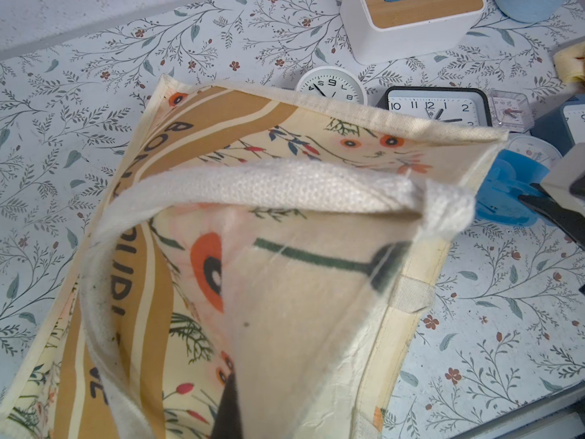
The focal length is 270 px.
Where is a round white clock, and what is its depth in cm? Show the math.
Position in the image: (332, 83)
Endpoints: (302, 76), (364, 88)
Size in the image = √((364 − 302)² + (88 − 76)²) = 63 px
Real size ≈ 9.1 cm
Distance from the camera = focal length × real size / size in the image = 270 × 9.1 / 63 = 39.0 cm
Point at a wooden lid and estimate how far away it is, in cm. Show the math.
Position in the image: (405, 8)
Endpoints: (368, 9), (480, 9)
Size in the image = 480 − 368 = 112 px
Real size ≈ 15.7 cm
Distance from the camera = focal length × real size / size in the image = 270 × 15.7 / 112 = 37.8 cm
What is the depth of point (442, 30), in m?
0.40
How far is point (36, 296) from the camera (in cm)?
36.8
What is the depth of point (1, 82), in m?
0.44
